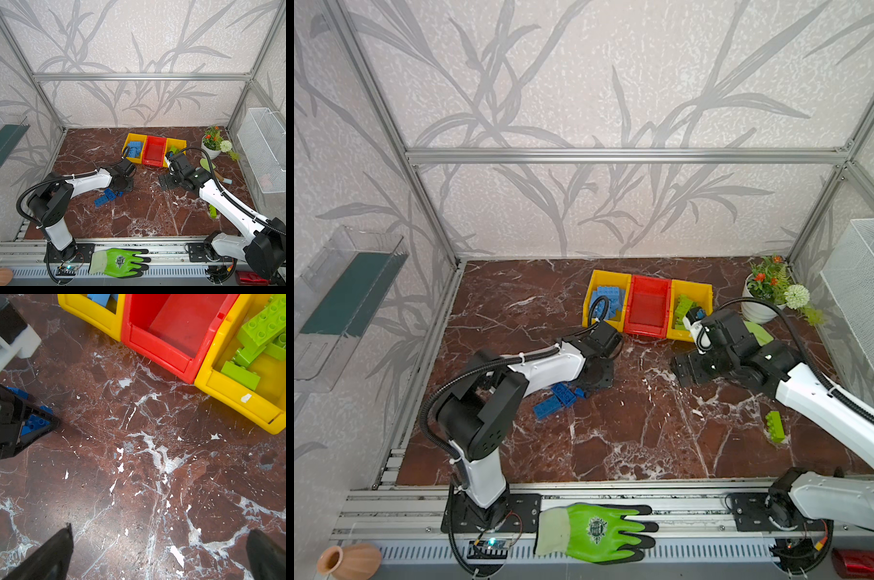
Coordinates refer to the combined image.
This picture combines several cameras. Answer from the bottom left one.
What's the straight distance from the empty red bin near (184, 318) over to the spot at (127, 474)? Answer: approx. 24.2 cm
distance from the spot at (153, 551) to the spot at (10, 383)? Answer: approx. 33.9 cm
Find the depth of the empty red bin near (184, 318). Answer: approx. 27.5 cm
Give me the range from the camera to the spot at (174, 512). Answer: approx. 24.1 cm
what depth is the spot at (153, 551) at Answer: approx. 23.8 cm
